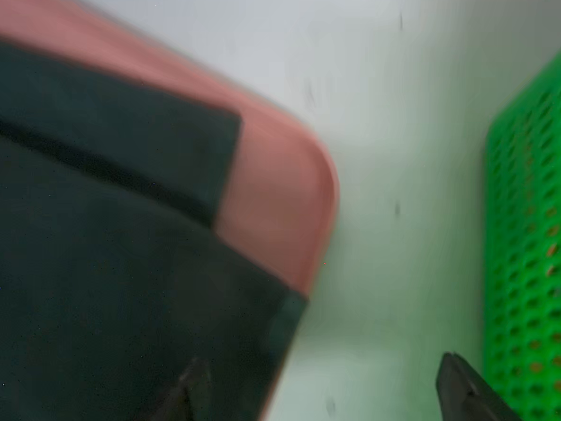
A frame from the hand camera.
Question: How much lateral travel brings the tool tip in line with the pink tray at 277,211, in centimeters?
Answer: Left by 2.2 cm.

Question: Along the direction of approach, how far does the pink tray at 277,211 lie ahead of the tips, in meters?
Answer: 0.066 m.

